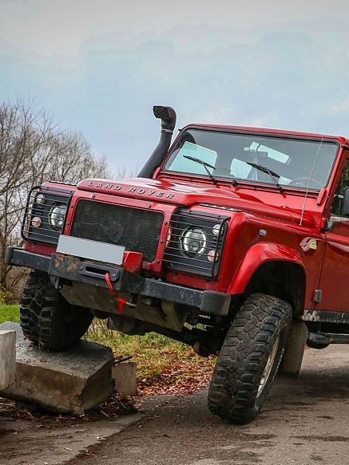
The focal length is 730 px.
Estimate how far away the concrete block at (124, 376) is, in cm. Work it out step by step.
Edge pixels: (124, 361), (124, 397)
Physical size ≈ 33.4 cm
Size in pixels = 397 - 361 = 36 px
Distance = focal length · physical size / size in pixels = 730 · 33.4 / 36 = 677.3 cm
